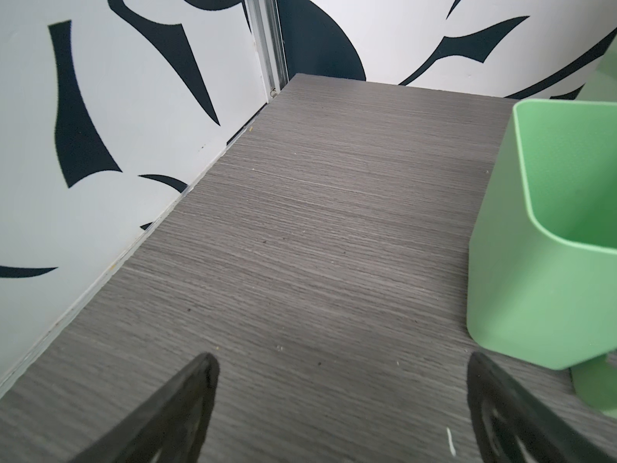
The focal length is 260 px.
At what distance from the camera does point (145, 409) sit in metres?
0.074

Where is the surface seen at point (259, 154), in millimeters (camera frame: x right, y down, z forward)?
(-52, -80, 292)

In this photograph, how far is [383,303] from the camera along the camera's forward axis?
6.83 inches

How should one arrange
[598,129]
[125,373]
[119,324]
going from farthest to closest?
[119,324]
[125,373]
[598,129]

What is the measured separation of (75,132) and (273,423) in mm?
263

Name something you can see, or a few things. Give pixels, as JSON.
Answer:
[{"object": "cup", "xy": [584, 240]}]

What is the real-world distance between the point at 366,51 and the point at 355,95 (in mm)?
86

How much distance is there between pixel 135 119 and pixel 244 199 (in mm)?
138

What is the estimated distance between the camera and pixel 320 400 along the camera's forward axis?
146 millimetres

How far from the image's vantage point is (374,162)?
263mm

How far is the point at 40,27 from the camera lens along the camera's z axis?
0.204 metres

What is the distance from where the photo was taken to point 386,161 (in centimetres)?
26.4

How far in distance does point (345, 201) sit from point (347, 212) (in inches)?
0.55

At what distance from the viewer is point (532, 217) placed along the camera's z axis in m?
0.078

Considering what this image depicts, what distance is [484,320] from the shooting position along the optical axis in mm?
126

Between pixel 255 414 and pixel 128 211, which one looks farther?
pixel 128 211

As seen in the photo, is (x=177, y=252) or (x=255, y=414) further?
(x=177, y=252)

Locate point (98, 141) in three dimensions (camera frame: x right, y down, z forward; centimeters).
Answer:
(-18.7, -7.7, 25.5)
